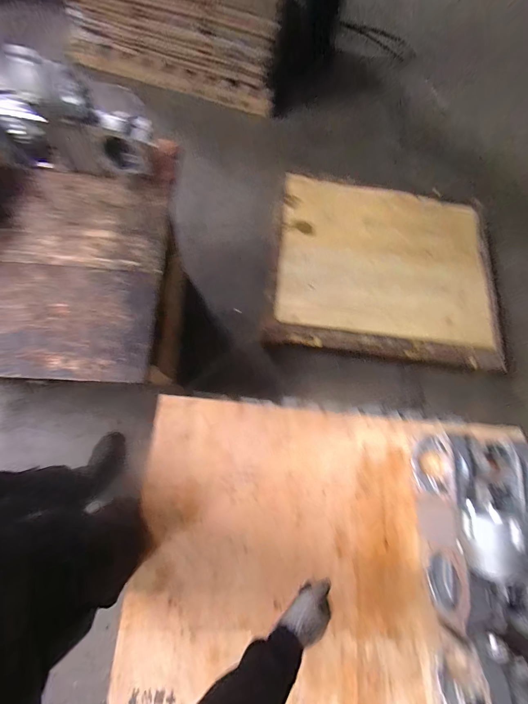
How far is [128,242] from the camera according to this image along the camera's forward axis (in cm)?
99.7

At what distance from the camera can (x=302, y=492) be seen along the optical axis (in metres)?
0.87

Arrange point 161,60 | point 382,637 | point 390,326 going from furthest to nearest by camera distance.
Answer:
1. point 161,60
2. point 390,326
3. point 382,637

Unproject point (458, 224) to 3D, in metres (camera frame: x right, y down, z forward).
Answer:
(1.007, -0.660, 1.554)

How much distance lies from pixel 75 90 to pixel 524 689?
193.5 cm

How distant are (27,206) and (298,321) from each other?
1.09 m

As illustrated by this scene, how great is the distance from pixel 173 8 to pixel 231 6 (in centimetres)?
43.1

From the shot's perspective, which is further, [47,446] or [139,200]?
[47,446]

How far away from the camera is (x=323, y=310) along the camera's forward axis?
1435mm

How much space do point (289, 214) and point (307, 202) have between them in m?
0.11

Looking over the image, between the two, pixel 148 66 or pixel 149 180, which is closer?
pixel 149 180

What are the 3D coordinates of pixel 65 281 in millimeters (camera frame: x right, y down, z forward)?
(-619, -219, 936)

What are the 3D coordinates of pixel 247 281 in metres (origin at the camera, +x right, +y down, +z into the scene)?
(-0.100, -0.425, 1.821)

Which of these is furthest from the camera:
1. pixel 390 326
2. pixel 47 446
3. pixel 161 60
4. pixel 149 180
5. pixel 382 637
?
pixel 161 60

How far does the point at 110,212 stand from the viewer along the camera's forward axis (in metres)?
1.05

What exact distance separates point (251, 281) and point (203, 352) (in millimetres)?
664

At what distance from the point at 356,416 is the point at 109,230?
1.03 metres

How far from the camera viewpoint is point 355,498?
879 millimetres

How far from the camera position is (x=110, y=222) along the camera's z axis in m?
1.04

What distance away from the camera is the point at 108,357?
875 millimetres

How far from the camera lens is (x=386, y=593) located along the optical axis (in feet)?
2.63

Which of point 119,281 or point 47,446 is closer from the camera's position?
point 119,281

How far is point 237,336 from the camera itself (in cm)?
138.9
